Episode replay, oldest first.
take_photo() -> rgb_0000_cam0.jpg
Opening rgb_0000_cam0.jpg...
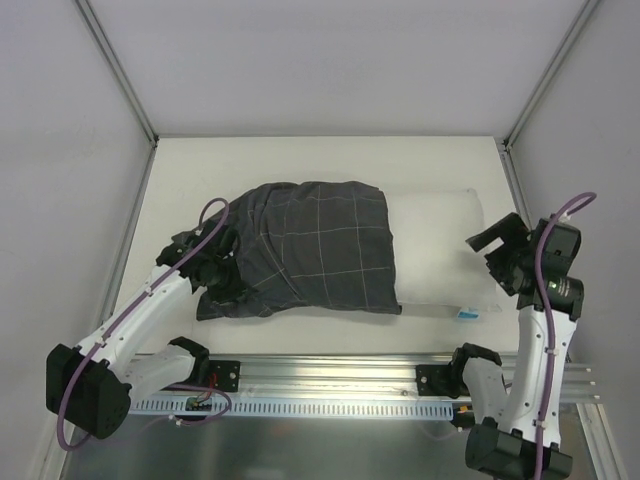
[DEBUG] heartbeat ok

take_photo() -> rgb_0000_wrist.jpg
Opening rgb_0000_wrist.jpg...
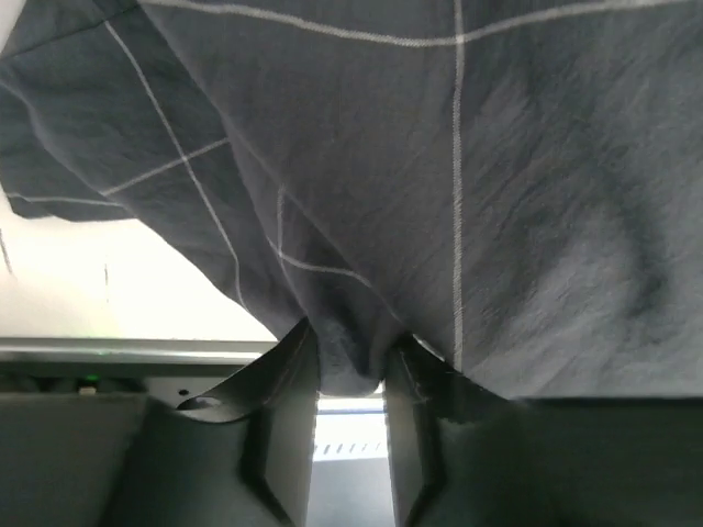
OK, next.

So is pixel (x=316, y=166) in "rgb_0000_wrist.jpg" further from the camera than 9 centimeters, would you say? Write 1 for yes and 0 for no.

1

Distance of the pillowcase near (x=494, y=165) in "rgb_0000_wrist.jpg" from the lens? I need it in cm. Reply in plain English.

It's 11.0 centimeters away.

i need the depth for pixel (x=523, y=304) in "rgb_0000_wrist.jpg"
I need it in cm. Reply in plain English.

The depth is 12.2 centimeters.

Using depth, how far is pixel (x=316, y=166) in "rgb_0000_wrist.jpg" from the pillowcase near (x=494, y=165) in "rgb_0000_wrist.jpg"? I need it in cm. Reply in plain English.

4.6 centimeters or so.

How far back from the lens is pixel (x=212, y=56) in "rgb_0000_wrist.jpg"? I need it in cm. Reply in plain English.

Close to 10.6 centimeters.

